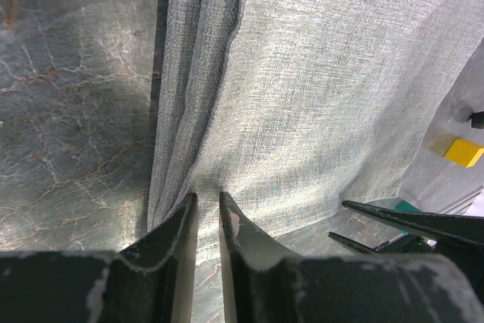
Prompt: What advance is still needed to bring the fingertips level with the cloth seen at [307, 83], in mm?
Response: ~47 mm

Prompt: Is the yellow cube within a radius of 660 mm around the gripper fingertips? Answer yes or no.
Response: Yes

Prompt: What's the horizontal offset of the cloth seen at [307, 83] from the tool tip in this view, in mm?
Response: Right 53 mm

